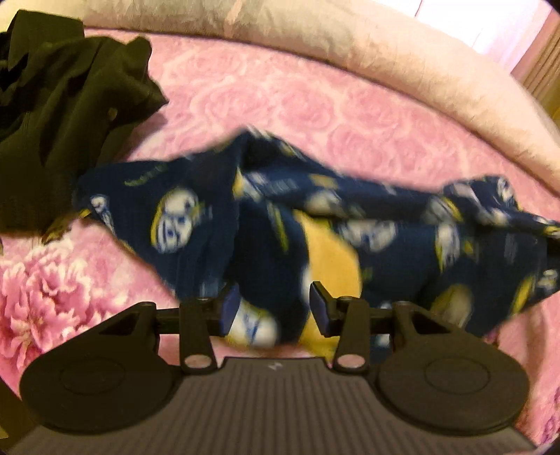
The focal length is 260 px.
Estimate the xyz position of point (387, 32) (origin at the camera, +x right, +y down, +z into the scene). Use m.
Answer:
(0.271, -0.480, 0.466)

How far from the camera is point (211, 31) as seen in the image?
0.476 meters

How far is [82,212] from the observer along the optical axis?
236 mm

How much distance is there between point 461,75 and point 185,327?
0.758 meters

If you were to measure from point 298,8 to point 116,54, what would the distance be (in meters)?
0.443

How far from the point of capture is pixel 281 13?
17.17 inches

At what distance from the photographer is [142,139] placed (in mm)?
316

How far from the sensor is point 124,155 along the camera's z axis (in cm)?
29.7

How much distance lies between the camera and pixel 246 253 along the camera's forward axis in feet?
0.631

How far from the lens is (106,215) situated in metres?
0.226

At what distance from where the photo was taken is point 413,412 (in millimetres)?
38

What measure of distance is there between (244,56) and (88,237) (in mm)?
457

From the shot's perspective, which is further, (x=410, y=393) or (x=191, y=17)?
(x=191, y=17)

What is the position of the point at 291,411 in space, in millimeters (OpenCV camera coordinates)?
(3, 39, 44)

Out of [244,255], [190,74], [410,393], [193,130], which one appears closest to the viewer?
[410,393]

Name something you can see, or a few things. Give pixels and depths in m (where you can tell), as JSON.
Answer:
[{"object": "dark green-black garment", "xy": [70, 105]}, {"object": "pink floral bedspread", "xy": [280, 98], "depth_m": 0.404}, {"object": "navy fleece garment", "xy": [385, 224]}, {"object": "cream quilt roll", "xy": [385, 53], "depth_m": 0.442}]

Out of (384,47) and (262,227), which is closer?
(262,227)

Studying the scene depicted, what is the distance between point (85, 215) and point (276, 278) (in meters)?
0.234
